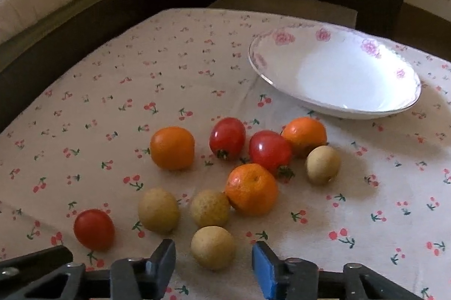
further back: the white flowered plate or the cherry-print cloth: white flowered plate
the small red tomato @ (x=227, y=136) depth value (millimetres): 205
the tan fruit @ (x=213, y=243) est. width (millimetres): 27
